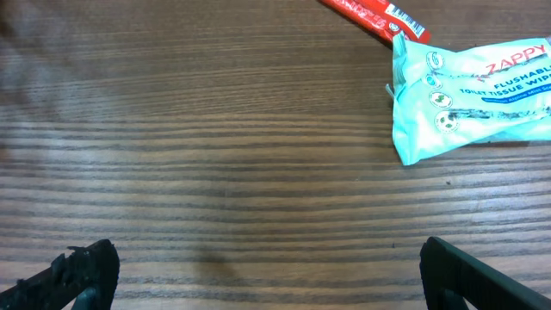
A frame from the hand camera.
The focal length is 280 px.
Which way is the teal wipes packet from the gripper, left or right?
right
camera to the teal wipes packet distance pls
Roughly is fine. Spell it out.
seven inches
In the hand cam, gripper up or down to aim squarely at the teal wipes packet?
up
